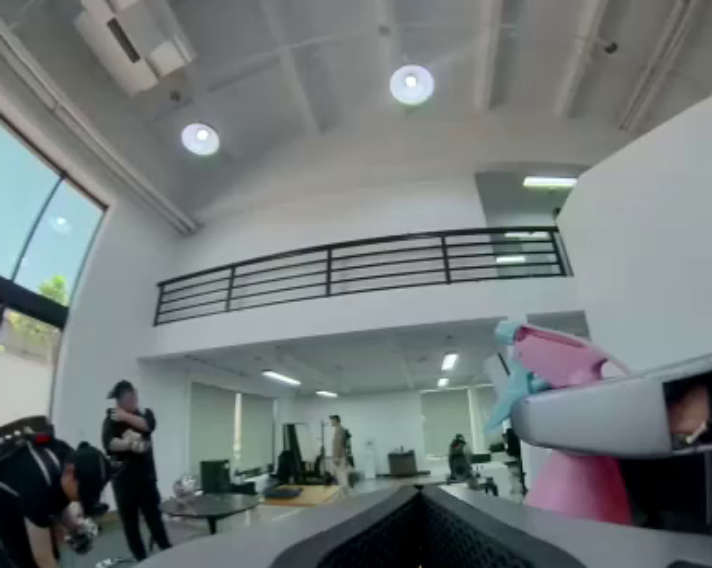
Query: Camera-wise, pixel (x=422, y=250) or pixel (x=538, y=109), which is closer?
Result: Pixel (x=422, y=250).
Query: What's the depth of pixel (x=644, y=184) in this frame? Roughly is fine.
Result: Approximately 1.6 m.
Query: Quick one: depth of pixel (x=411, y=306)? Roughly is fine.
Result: Approximately 3.0 m.
